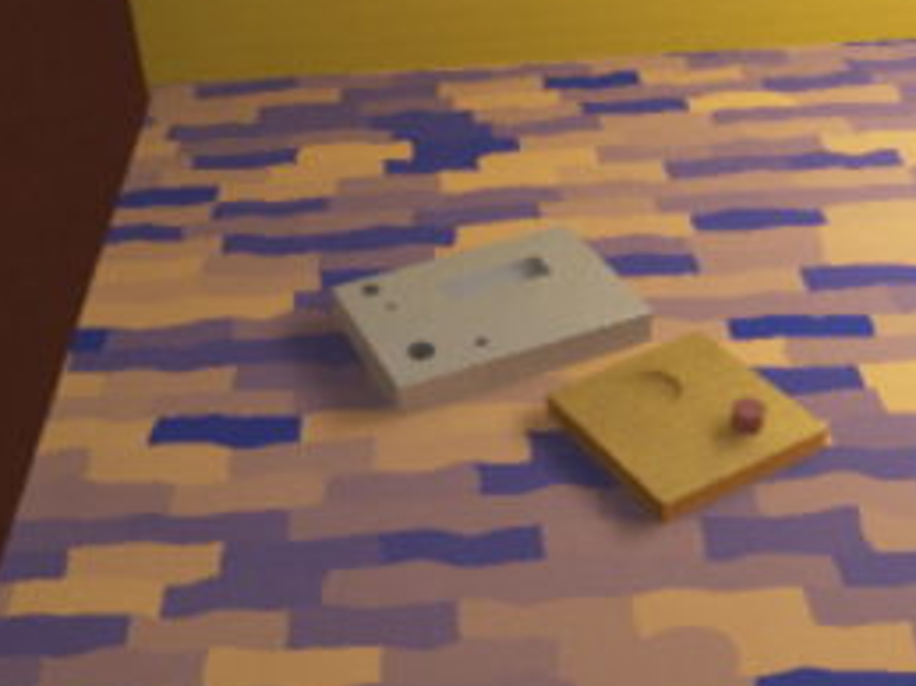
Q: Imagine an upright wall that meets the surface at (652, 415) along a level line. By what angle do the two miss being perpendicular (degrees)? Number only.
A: 7
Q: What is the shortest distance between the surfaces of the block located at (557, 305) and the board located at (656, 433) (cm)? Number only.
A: 2.8
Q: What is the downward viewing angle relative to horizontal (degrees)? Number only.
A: 37
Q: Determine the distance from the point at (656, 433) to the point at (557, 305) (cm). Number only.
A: 15.5
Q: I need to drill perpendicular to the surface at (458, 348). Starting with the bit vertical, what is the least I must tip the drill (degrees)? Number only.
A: 2
